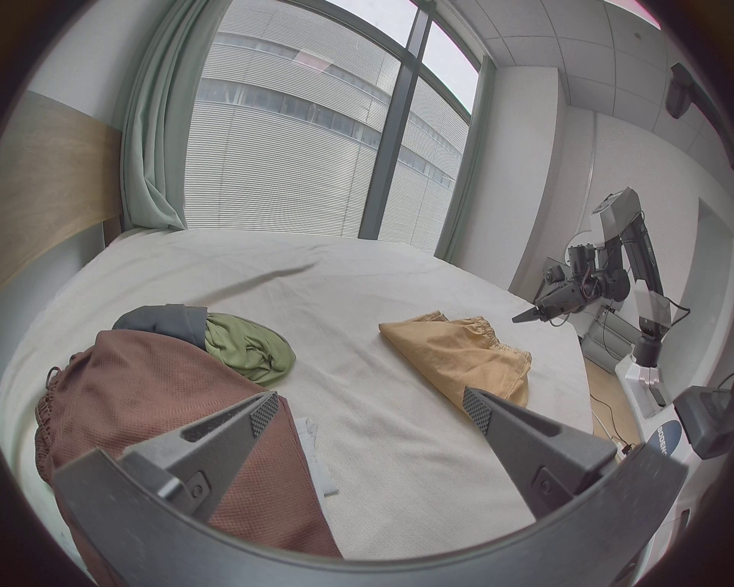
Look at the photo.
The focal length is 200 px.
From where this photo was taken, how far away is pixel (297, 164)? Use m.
1.03
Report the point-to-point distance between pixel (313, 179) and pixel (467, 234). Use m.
1.68
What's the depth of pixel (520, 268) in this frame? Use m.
1.73
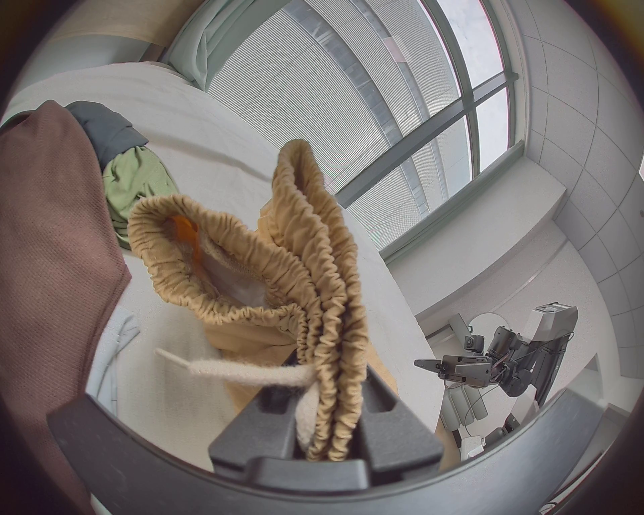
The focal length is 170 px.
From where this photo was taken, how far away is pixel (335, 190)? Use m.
1.40
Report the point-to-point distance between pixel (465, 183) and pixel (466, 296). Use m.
1.49
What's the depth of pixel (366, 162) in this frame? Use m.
1.29
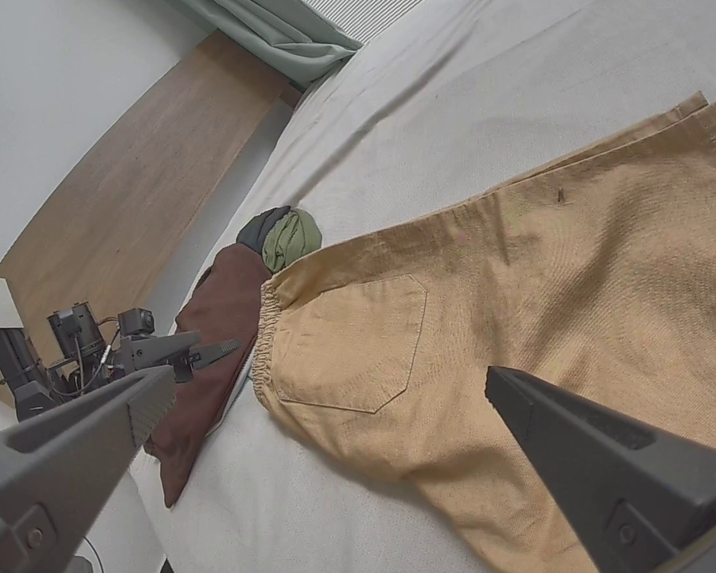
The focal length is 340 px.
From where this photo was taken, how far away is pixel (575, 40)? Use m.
0.28
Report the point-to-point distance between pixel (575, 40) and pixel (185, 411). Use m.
0.71
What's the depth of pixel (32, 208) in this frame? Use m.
0.66
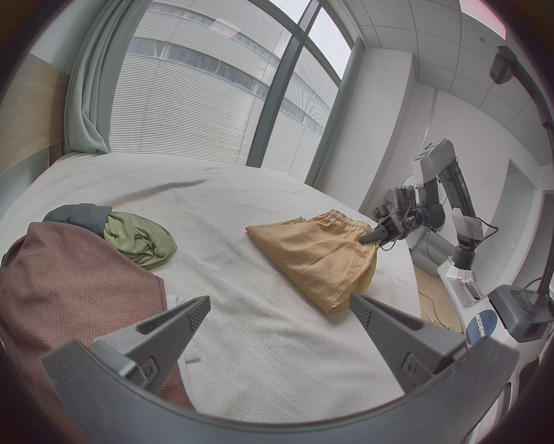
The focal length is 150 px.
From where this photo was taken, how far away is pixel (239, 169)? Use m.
1.03
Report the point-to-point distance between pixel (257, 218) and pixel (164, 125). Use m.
1.03
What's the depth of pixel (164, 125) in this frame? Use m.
0.77
